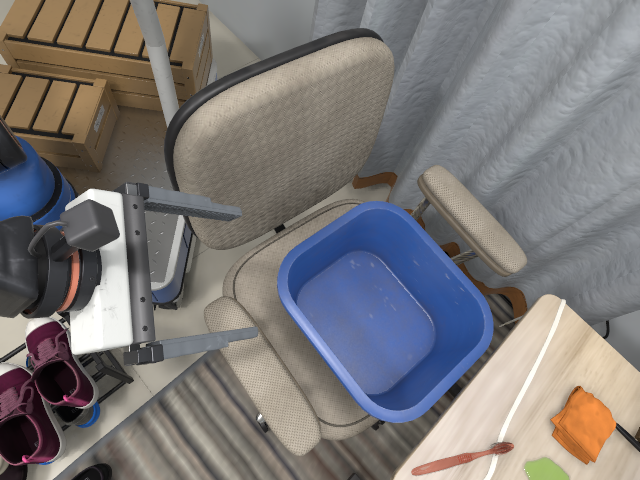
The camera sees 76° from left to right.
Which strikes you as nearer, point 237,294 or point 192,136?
point 192,136

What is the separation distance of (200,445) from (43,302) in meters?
0.995

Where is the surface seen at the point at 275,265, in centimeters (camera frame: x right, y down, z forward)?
(-9.8, 5.6, 89.6)

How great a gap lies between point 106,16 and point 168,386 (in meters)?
1.053

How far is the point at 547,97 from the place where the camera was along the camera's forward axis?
32.17 inches

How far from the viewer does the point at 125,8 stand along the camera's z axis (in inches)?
45.45

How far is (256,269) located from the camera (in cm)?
88.5

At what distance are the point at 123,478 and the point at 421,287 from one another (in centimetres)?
91.6

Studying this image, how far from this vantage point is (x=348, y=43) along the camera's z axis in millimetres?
621

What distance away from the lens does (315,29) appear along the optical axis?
1174mm

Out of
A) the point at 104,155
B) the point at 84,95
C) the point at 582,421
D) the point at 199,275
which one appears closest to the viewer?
the point at 582,421

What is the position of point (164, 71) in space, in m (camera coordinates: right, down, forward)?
(-0.346, -0.375, 0.905)

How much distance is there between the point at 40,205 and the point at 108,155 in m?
0.326

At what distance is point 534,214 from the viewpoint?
1023 mm

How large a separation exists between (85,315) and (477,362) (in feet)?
4.256

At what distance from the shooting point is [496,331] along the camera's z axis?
1.408 metres

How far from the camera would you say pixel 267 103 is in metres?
0.566

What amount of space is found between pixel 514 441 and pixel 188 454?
84.8 centimetres

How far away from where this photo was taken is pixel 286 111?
60.2cm

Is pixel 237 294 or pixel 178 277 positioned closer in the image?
pixel 237 294

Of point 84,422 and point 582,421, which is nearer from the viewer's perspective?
point 582,421

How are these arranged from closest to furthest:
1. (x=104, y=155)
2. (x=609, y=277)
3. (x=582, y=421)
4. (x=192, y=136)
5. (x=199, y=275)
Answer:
(x=192, y=136) → (x=582, y=421) → (x=609, y=277) → (x=104, y=155) → (x=199, y=275)

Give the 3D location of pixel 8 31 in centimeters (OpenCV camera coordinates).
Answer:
(-80.5, -53.9, 105.1)
